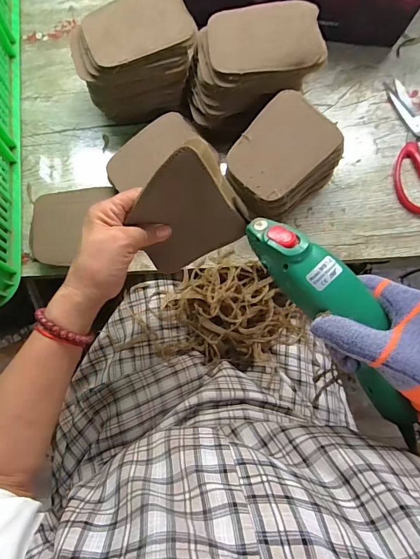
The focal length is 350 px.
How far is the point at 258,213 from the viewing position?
45.3 cm

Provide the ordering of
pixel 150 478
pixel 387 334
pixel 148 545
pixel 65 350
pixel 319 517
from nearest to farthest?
pixel 148 545 < pixel 319 517 < pixel 150 478 < pixel 387 334 < pixel 65 350

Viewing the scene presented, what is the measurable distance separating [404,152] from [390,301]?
1.059 ft

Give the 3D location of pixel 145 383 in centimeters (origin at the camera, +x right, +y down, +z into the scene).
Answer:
(-8.2, 13.3, 41.3)

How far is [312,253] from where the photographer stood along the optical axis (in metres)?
0.273

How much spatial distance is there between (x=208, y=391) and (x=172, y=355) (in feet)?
0.234

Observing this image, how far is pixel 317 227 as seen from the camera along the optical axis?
48.3 cm

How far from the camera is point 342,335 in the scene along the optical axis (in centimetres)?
25.8

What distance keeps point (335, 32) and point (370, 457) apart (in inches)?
21.16

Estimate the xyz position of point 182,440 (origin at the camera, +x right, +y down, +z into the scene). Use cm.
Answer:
(-2.3, 13.2, 26.7)

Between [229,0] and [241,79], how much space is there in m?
0.157

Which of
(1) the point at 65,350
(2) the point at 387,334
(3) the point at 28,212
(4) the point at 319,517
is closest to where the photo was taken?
(4) the point at 319,517

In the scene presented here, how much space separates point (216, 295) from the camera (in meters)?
0.437

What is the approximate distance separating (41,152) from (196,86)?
231 mm

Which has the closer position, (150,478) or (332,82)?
(150,478)

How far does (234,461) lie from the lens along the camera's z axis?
0.805ft

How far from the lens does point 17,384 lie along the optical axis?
27.5 cm

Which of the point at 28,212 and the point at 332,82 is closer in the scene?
the point at 28,212

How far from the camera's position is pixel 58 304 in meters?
0.297

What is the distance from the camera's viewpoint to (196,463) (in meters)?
0.239

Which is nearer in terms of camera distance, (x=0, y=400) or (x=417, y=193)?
(x=0, y=400)

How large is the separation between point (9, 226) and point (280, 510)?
17.36 inches

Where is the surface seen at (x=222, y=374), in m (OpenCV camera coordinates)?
(0.013, 0.127, 0.448)
